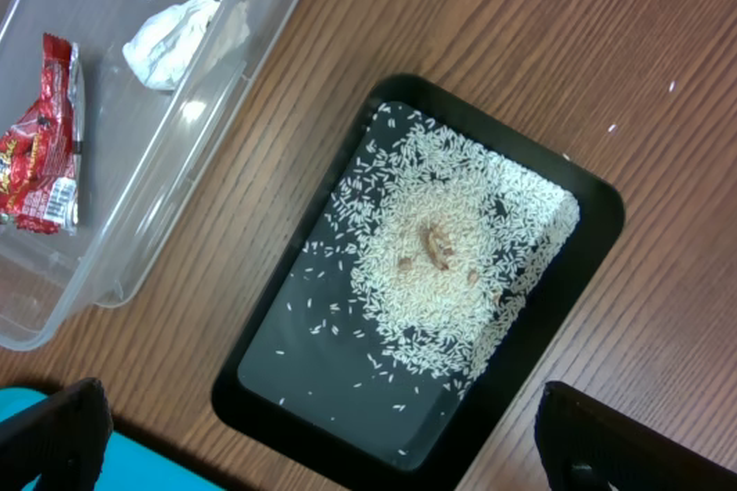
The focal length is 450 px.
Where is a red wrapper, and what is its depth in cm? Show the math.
Pixel: (21, 193)
Edges: (17, 226), (54, 36)
Size in pixels = √((54 - 17)² + (226 - 36)²) = 194 px
True size ≈ 13.1 cm
Distance = focal length × true size / size in pixels = 450 × 13.1 / 194 = 30.4 cm
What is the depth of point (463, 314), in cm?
34.0
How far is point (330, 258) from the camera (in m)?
0.338
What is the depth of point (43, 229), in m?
0.319
